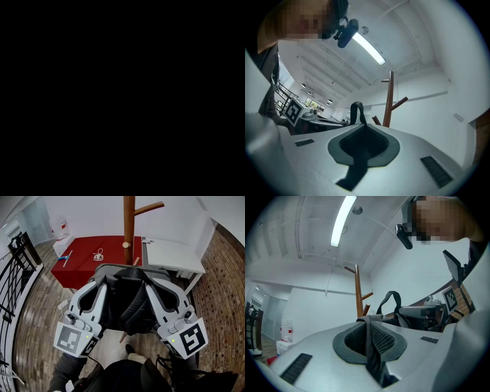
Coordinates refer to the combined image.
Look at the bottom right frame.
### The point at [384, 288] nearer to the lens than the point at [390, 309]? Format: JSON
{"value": false}

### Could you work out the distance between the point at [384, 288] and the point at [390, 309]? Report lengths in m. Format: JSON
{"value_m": 0.59}

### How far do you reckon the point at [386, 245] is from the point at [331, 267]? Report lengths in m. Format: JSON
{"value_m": 1.89}

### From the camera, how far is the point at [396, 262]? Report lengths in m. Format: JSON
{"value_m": 1.24}

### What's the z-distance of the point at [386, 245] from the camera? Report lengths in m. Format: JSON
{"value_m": 1.42}

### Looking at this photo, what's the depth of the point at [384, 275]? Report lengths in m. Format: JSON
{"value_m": 1.60}

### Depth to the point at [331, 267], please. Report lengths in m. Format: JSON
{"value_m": 1.67}

